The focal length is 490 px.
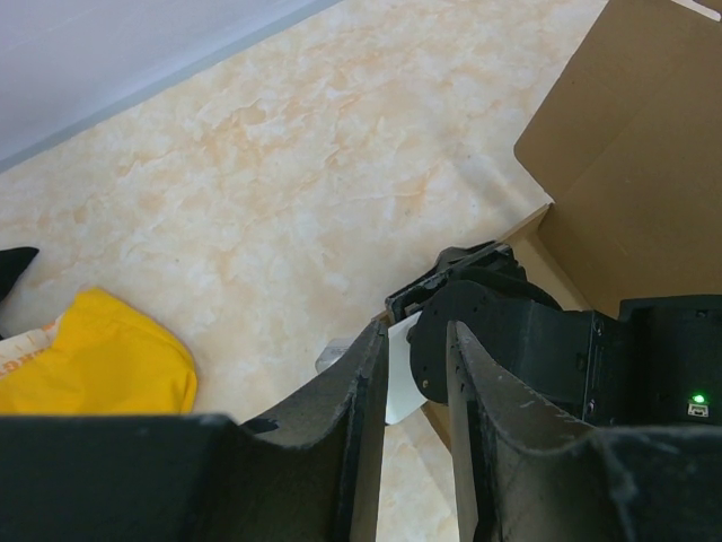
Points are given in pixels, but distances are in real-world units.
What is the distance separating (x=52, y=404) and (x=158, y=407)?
8.4 centimetres

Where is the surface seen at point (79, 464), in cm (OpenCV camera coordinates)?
(-1.8, 1.3, 3.4)

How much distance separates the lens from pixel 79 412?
43.0 cm

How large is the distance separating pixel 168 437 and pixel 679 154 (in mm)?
343

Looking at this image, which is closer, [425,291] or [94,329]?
[425,291]

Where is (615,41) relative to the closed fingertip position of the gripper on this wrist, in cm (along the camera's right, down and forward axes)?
(14.0, -16.2, 13.5)

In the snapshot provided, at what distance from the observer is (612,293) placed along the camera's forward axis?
1.310 feet

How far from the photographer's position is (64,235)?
52.4cm

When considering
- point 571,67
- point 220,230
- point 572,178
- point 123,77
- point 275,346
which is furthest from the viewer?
point 123,77

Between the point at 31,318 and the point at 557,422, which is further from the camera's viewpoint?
the point at 31,318

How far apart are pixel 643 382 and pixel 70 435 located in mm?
217

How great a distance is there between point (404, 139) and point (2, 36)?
367 mm

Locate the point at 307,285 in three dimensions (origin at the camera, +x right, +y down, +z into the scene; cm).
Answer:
(-5.0, 1.3, 47.6)

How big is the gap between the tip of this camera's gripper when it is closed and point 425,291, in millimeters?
189

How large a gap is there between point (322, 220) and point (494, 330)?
32.3 centimetres

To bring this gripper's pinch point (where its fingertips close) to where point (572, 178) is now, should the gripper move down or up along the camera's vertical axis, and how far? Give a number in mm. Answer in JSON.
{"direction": "up", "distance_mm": 93}

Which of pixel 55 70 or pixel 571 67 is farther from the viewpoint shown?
pixel 55 70

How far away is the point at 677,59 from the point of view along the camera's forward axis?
26.4 centimetres

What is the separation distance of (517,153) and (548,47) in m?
0.199

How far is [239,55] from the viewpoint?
55.7 centimetres

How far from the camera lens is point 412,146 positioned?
0.501 m

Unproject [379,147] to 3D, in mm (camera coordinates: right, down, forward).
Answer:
(20, -128, 505)

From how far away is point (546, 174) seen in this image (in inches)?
15.21

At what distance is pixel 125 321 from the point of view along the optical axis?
1.535 feet

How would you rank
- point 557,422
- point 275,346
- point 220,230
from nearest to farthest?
point 557,422, point 275,346, point 220,230

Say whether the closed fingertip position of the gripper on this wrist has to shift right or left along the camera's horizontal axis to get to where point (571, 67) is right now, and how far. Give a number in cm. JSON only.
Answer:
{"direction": "right", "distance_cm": 12.6}

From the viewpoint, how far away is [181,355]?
453 millimetres
